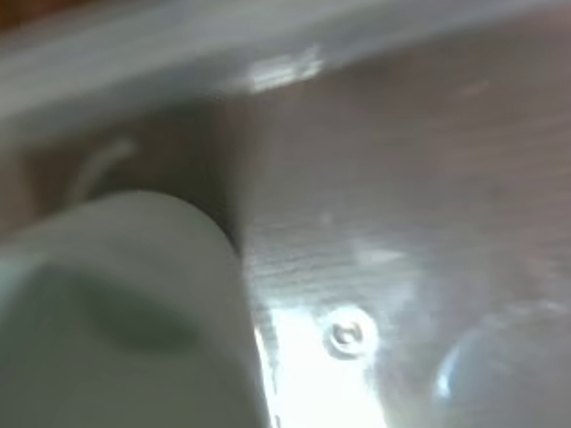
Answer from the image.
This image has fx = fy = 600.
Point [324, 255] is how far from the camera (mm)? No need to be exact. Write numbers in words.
One hundred eighty-eight millimetres
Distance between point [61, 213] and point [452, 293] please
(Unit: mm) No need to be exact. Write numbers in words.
One hundred twenty-six millimetres
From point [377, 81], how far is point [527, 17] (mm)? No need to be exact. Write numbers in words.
Forty-two millimetres
